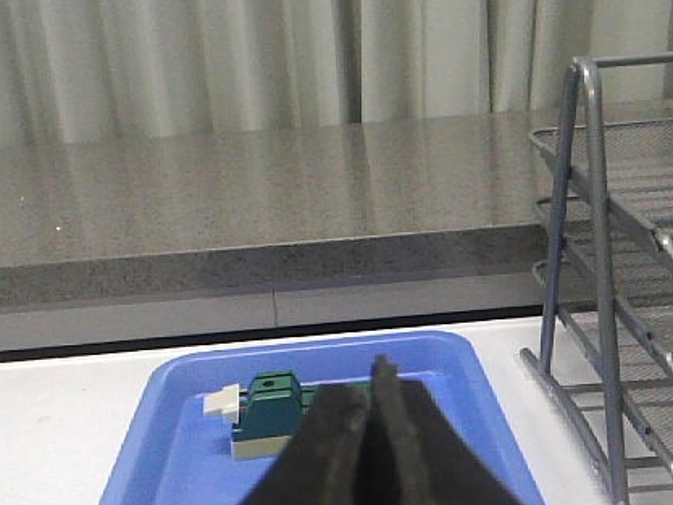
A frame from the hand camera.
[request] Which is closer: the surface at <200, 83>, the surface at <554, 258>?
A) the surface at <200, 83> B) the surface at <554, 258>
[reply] B
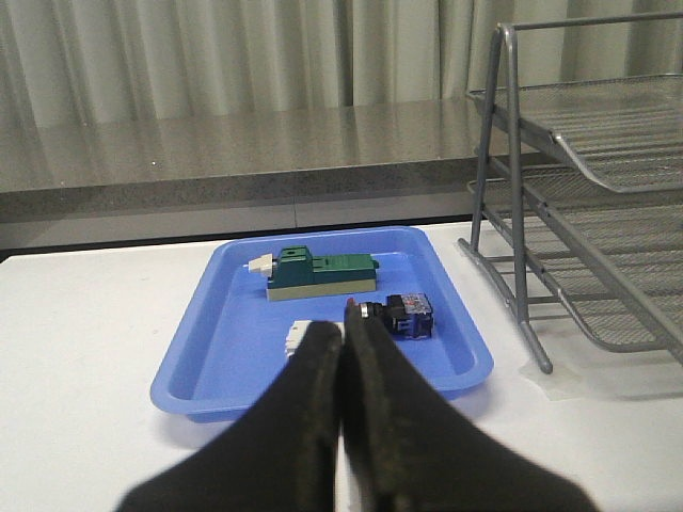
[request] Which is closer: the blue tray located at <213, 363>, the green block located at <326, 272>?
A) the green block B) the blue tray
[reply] B
